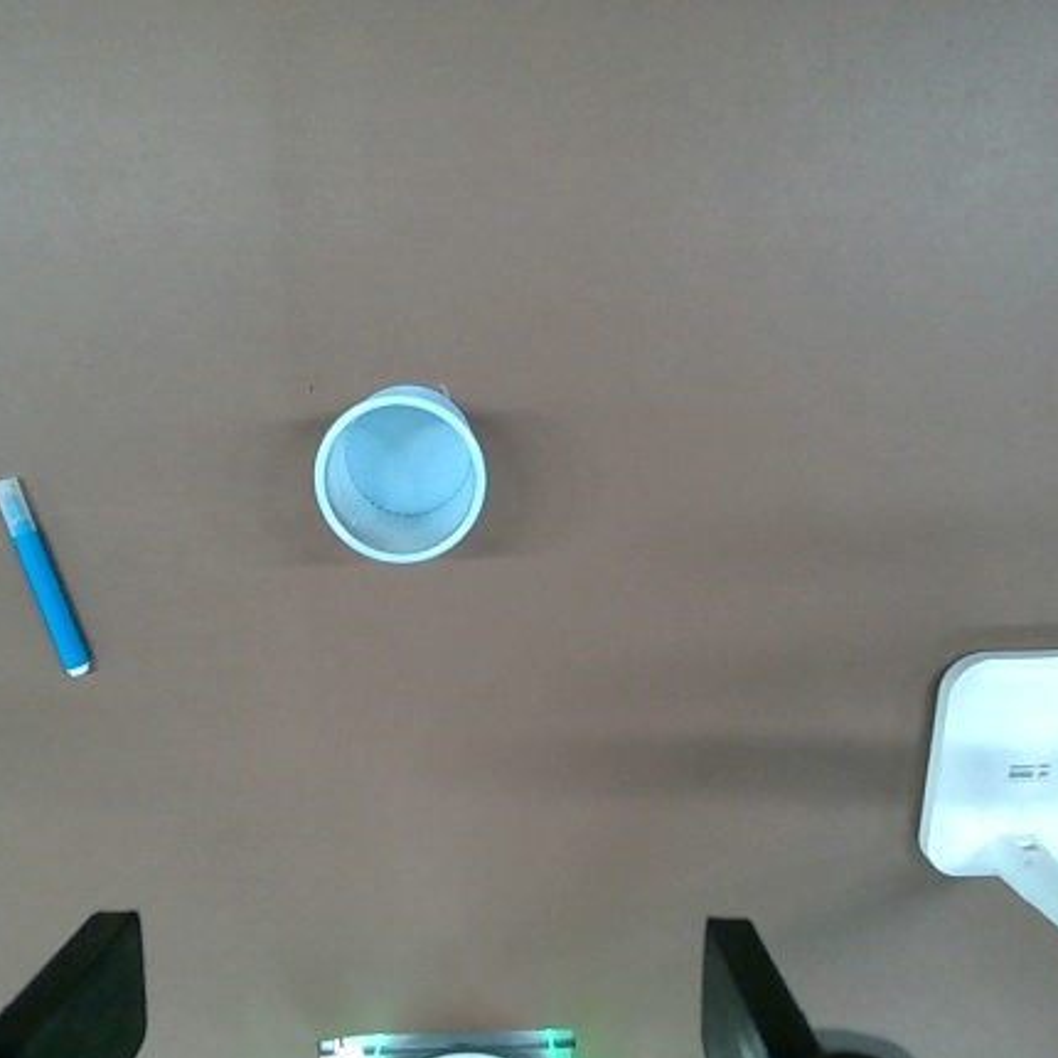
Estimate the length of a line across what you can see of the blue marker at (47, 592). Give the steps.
True size ≈ 13.1 cm
Edges: (2, 481), (81, 672)
Size in pixels = sqrt((81 - 2)^2 + (672 - 481)^2) = 207 px
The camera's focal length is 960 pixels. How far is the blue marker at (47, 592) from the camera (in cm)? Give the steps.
Depth = focal length * true size / size in pixels = 960 * 13.1 / 207 = 60.8 cm
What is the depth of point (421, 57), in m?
0.530
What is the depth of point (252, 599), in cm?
62.0
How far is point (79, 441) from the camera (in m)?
0.586
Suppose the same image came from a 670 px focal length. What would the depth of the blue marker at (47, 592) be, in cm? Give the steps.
Depth = focal length * true size / size in pixels = 670 * 13.1 / 207 = 42.4 cm
